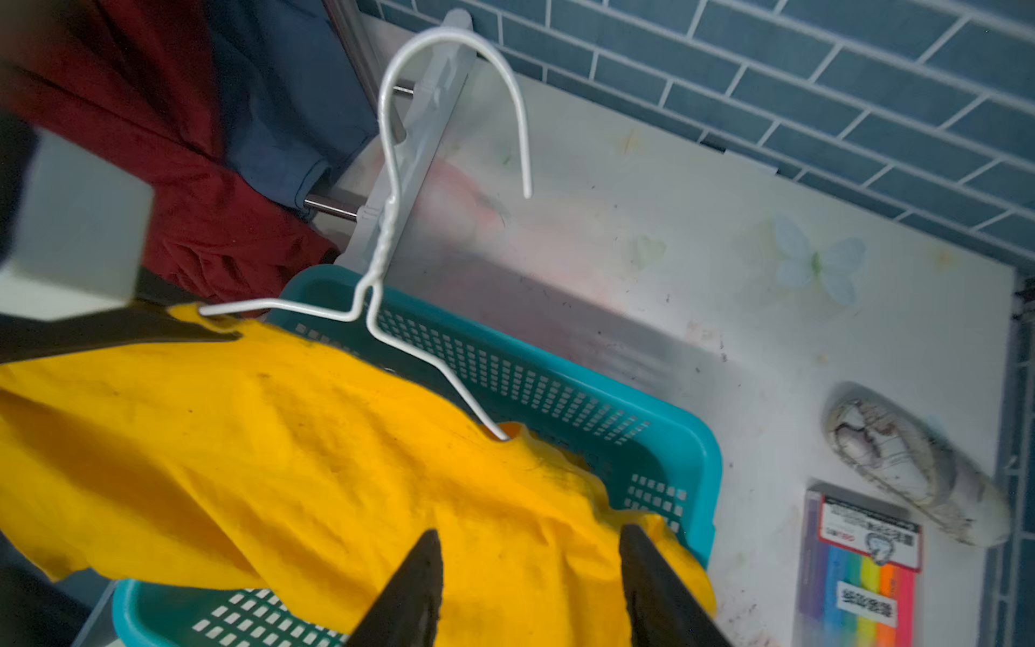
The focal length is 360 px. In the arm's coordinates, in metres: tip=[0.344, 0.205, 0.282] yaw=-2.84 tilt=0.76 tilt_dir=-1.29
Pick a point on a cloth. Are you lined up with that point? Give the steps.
Cloth: pixel (249, 463)
Where the gripper would land, going straight down: (520, 498)
Error right in the image ≈ -0.158 m
Error up in the image ≈ 0.014 m
Image right, in the arm's axes = (cos(yaw), sin(yaw)) = (cos(-2.84), sin(-2.84)) = (-0.955, -0.297)
Image up, in the arm's axes = (-sin(yaw), cos(yaw)) = (0.297, -0.955)
Move = error right * image right + error up * image up = -0.158 * (-0.955, -0.297) + 0.014 * (0.297, -0.955) = (0.155, 0.034) m
Target = tip + move = (0.344, 0.205) + (0.155, 0.034) = (0.499, 0.239) m
Length of the move = sqrt(0.155^2 + 0.034^2) = 0.159 m
Lined up (within 0.02 m)? 0.159 >= 0.02, so no
